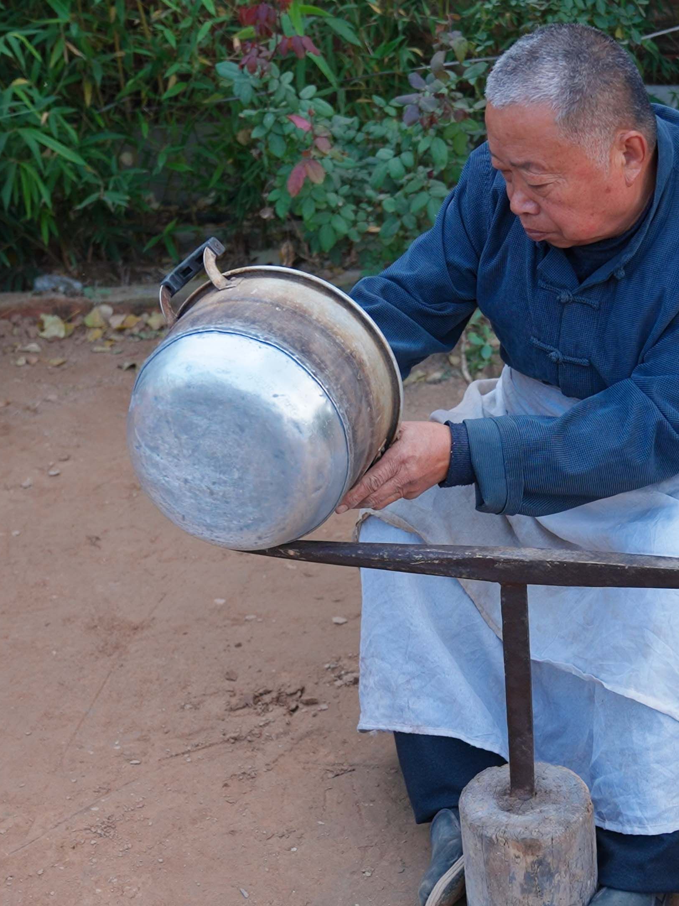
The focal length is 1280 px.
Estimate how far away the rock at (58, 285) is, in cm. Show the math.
Edges: (33, 283), (83, 287)
Actual size ≈ 20.7 cm
Size in pixels = √((83 - 33)² + (287 - 283)²) = 50 px
Distance from the camera = focal length · actual size / size in pixels = 1280 · 20.7 / 50 = 529.9 cm
